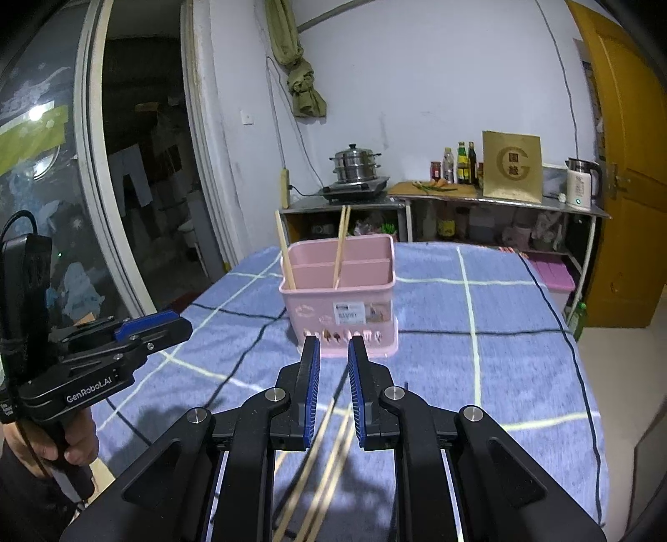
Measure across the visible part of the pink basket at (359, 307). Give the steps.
Real span ≈ 13.5 cm
Edge pixels: (284, 299), (392, 295)
Span in pixels = √((392 − 284)² + (299 − 295)²) = 108 px
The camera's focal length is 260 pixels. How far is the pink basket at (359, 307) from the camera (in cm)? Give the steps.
Distance = focal length × real span / span in pixels = 260 × 13.5 / 108 = 32.5 cm
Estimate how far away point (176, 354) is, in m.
0.398
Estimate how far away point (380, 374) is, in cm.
9.2
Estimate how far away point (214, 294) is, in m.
0.585
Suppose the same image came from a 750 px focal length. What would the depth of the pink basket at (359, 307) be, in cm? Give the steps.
Distance = focal length × real span / span in pixels = 750 × 13.5 / 108 = 93.8 cm
